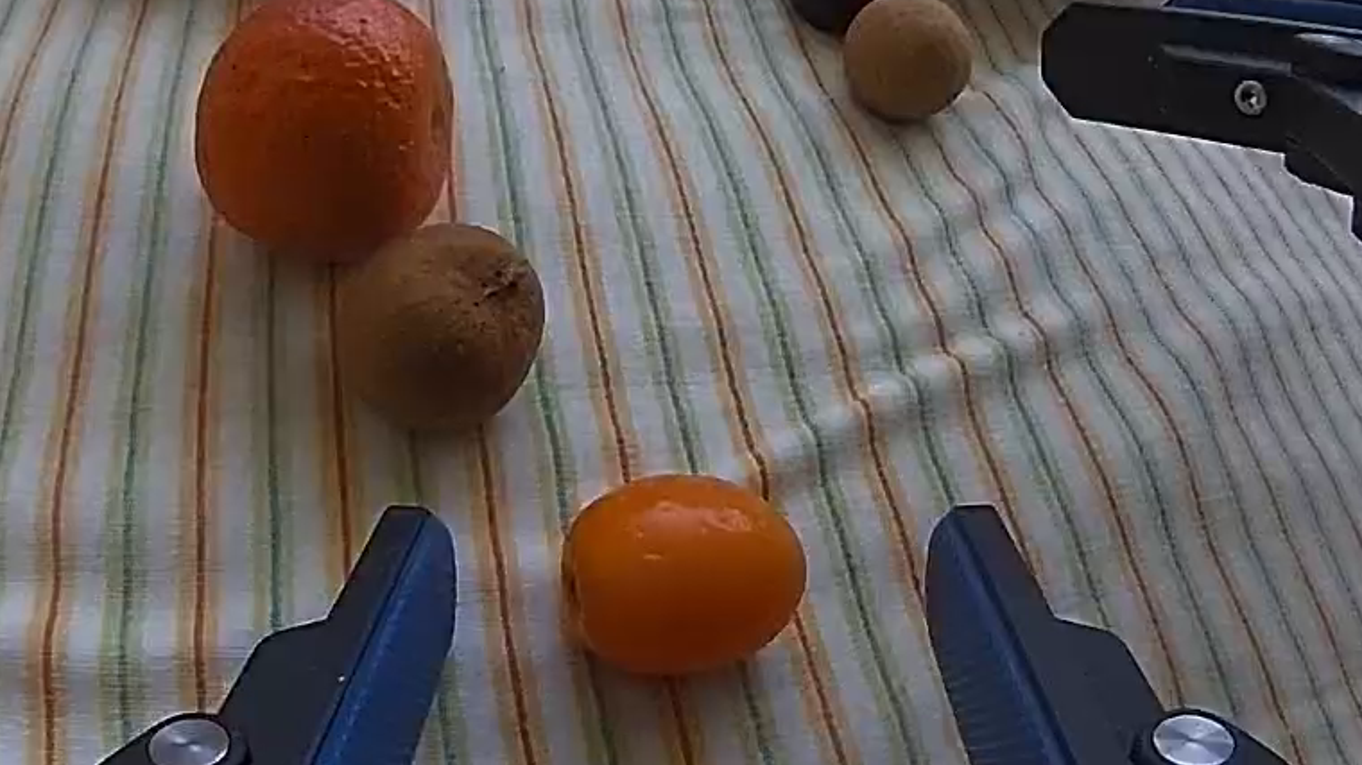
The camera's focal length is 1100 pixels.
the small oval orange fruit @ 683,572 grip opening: 28 millimeters.
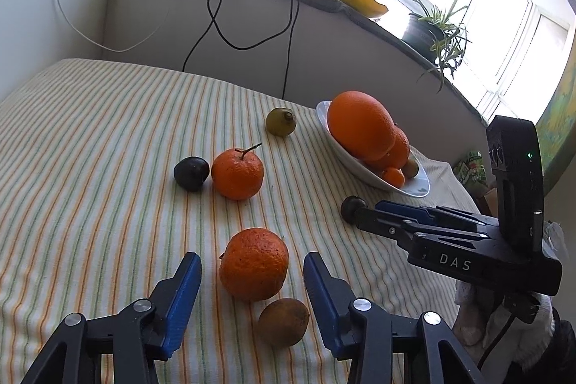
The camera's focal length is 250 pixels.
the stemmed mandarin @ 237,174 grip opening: 36 millimeters.
